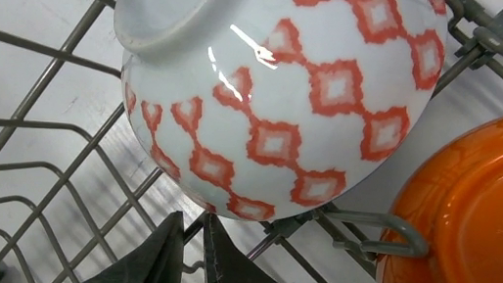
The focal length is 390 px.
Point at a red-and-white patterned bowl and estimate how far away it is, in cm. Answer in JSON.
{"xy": [282, 63], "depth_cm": 9.1}
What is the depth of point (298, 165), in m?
0.10
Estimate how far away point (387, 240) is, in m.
0.13
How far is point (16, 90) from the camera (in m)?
0.27
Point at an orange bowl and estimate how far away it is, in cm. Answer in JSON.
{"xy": [456, 200], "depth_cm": 10.0}
